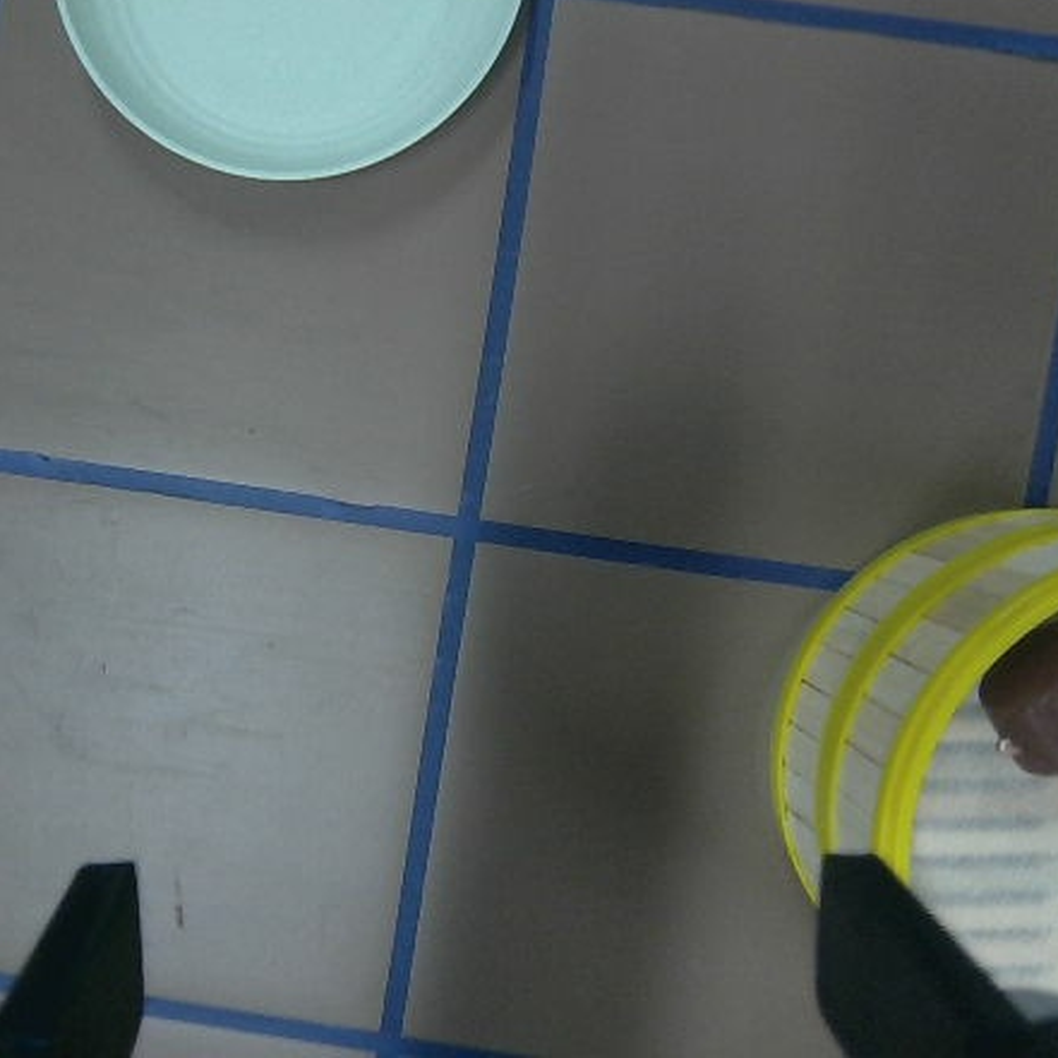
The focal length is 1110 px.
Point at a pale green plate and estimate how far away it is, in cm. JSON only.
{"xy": [274, 39], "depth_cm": 47.8}
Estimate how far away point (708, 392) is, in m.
0.482
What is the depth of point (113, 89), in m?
0.463
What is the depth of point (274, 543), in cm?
49.4
